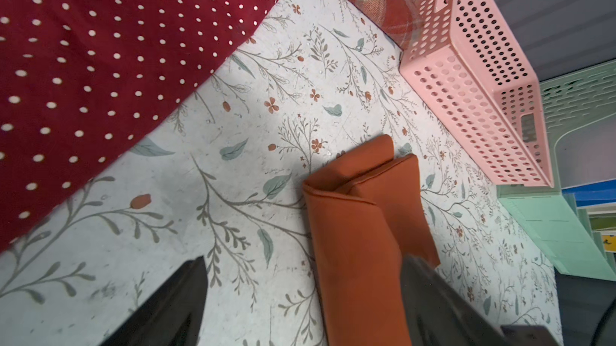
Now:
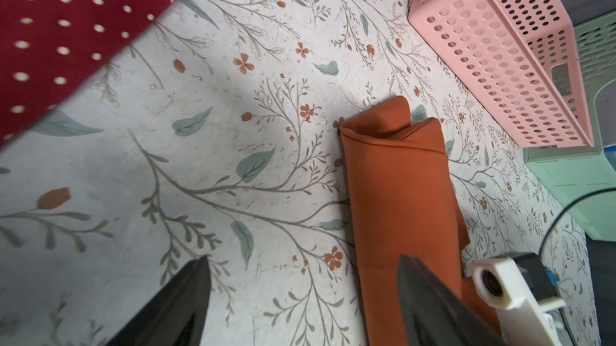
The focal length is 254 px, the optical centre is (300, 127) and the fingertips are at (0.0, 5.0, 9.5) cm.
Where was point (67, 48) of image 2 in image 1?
[162, 95]
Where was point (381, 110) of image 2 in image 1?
[374, 147]
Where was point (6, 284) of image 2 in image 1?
[109, 260]
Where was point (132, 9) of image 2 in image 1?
[201, 67]
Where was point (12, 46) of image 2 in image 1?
[132, 94]
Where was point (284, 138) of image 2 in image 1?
[299, 166]
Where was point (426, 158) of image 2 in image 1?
[404, 189]
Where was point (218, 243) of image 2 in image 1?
[248, 245]
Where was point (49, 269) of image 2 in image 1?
[135, 253]
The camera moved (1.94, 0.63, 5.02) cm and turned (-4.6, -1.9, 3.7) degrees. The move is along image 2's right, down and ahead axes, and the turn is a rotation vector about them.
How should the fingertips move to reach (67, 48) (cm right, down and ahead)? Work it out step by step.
Same point in image 1: (162, 95)
Lens distortion: small
Corrected for the turn = (162, 95) rotated by (4.6, 1.9, -3.7) degrees = (169, 84)
Shift in x = 169 − 67 = 102 px
Pixels from centre = 169 − 300 = -131 px
Depth = (focal length × move right − pixels from centre × move ahead) / shift = (254 × 1.94 − (-131) × 5.02) / 102 = (492.76 − (-657.62)) / 102 = 1150.38 / 102 = 11.3 cm
Right of the camera ≈ -10.4 cm
Down from the camera ≈ -3.3 cm
Offset = (right, down, depth) − fingertips = (-10.4, -3.3, 11.3) − (0.0, 5.0, 9.5) = (-10.4, -8.3, 1.8) cm
Would closing now pinch that exact spot? no
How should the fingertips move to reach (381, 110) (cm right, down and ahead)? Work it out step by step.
Same point in image 1: (374, 147)
Lens distortion: small, but non-square pixels can throw off triangulation
Estimated depth ≈ 22.8 cm
Right of the camera = (x − centre x) × depth / focal length = (381 − 300) × 22.8 / 254 = 7.3 cm
Down from the camera = (y − centre y) × depth / focal length = (110 − 127) × 22.8 / 254 = -1.5 cm
Offset = (right, down, depth) − fingertips = (7.3, -1.5, 22.8) − (0.0, 5.0, 9.5) = (7.3, -6.5, 13.3) cm
Would closing now pinch that exact spot? no
